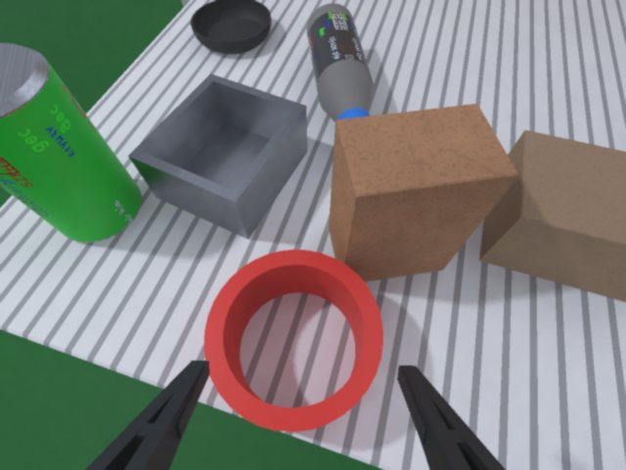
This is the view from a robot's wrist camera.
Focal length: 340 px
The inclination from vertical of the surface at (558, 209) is 90 deg.
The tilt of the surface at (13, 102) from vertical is 45 deg.
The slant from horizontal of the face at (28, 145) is 90 deg.
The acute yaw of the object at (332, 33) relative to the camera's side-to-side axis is 83 deg.
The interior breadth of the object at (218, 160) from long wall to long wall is 76 mm.
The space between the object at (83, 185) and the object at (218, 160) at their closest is 10 mm.
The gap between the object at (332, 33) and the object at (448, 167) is 72 mm.
